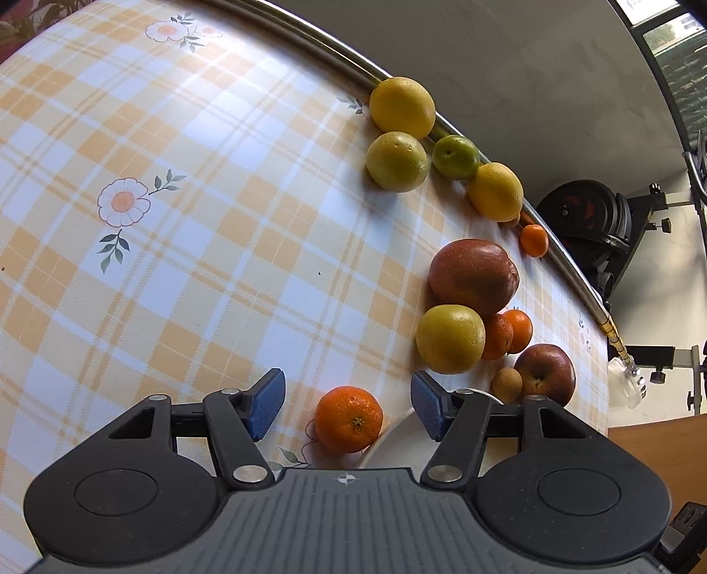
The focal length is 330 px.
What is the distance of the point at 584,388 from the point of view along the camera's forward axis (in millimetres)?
384

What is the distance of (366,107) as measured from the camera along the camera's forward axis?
0.272 metres

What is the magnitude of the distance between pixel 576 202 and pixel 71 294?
1494 millimetres

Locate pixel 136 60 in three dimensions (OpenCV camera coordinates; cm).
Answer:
(-15.8, -17.8, 15.9)

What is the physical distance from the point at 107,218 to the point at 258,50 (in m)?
0.201

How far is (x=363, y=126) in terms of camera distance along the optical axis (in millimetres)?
261

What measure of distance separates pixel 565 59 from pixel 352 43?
0.833m

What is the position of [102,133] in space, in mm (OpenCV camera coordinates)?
(-150, -101, 141)

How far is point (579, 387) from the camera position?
0.372 meters

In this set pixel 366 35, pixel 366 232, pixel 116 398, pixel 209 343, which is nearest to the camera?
pixel 116 398

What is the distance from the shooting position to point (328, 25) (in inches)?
37.70

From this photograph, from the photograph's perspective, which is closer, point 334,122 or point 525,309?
point 334,122

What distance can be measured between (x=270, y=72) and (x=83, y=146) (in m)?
0.162

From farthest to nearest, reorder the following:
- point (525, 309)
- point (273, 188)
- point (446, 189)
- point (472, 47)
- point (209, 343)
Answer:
point (472, 47) > point (525, 309) > point (446, 189) > point (273, 188) > point (209, 343)

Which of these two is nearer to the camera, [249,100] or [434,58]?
[249,100]

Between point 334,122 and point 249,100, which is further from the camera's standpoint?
point 334,122

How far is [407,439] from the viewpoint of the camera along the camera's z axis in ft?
0.579

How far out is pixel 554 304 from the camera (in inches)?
14.81

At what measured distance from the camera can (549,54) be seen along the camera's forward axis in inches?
31.05

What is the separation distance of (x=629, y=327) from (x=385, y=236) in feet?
4.252

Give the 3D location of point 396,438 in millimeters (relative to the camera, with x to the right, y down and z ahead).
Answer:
(27, 77, 170)

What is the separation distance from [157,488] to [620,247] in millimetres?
1291

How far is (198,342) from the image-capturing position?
0.498 ft
